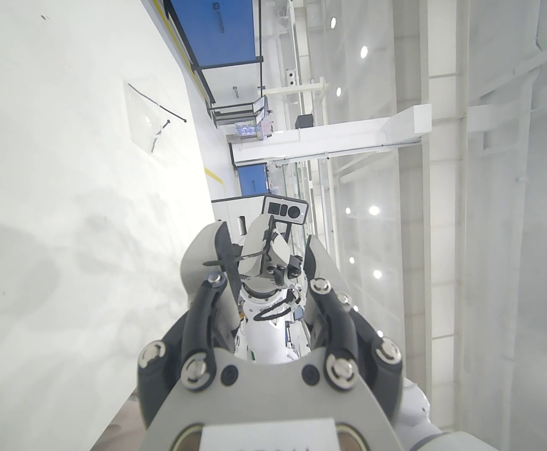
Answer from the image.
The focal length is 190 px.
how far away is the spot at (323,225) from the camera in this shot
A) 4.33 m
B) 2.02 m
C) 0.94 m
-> A)
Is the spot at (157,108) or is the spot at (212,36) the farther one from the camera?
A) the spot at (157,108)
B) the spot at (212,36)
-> B)
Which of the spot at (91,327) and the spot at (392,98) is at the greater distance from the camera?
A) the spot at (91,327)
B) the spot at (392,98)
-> B)
